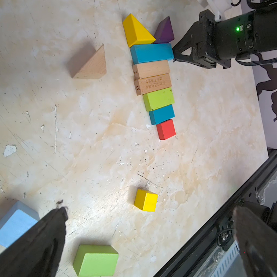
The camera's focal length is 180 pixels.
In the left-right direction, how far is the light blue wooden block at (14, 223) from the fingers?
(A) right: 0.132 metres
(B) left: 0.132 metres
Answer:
(B) left: 0.132 metres
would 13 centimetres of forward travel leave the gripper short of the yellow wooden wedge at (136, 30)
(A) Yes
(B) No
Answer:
(A) Yes
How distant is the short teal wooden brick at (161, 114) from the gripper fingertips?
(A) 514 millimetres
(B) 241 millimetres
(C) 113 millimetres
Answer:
(B) 241 millimetres
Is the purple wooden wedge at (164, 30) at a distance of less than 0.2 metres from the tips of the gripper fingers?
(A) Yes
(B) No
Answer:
(B) No
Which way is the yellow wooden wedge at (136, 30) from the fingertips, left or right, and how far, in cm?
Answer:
Left: 1.6 centimetres
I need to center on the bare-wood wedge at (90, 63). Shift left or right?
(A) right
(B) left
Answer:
(B) left
